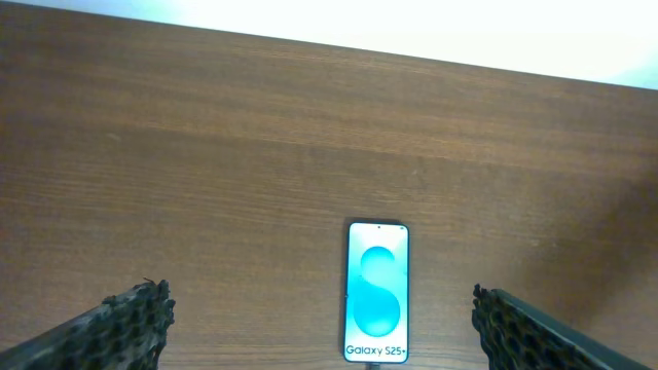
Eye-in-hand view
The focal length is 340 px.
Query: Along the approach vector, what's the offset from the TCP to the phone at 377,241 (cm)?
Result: 26.3 cm
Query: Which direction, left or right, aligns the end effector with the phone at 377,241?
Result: right
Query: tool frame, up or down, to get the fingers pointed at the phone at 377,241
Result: down
